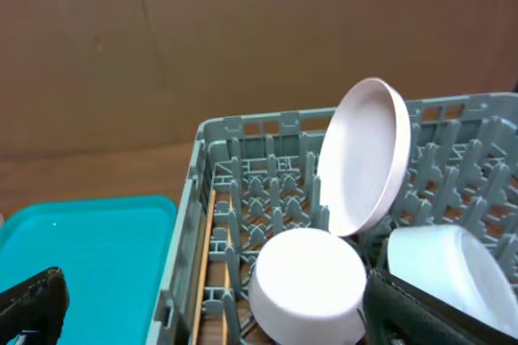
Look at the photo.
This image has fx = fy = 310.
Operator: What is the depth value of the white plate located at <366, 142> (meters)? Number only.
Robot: 0.375
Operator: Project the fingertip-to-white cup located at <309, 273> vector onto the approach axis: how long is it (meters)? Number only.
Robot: 0.145
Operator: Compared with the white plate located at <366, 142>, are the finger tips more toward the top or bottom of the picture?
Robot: bottom
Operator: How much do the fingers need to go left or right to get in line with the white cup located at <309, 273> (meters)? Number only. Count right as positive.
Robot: +0.085
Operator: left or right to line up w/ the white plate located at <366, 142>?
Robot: right
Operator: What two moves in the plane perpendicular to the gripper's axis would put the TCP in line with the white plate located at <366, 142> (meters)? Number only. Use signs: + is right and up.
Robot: (+0.183, -0.053)
